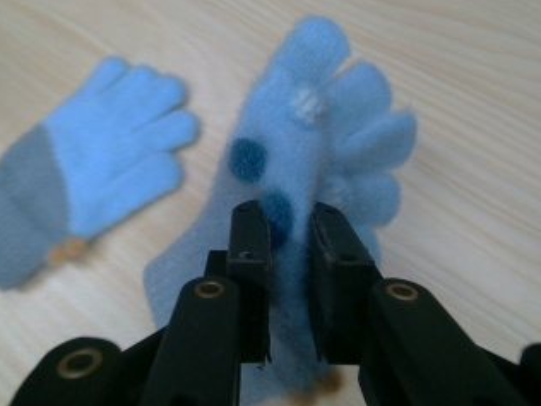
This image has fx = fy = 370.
What depth does the camera see pixel (360,170) at? No need to be exact.
114 millimetres.
What depth does the camera see pixel (312,249) at? No need to be exact.
90 millimetres.
What depth does the camera see pixel (26,180) at? No need to be exact.
179 millimetres.
